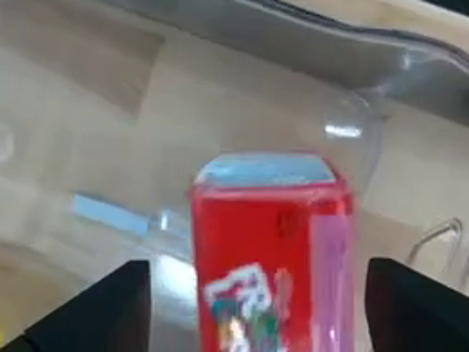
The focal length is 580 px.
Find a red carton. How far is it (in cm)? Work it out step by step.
Location: (268, 196)
Endpoints: (198, 301), (352, 293)
Apparent size = √((352 − 198)² + (301 − 293)²) = 154 px
Real size ≈ 3.9 cm
Distance = focal length × real size / apparent size = 580 × 3.9 / 154 = 14.7 cm
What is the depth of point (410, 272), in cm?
9.6
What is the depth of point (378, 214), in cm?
26.9
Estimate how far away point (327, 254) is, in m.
0.14
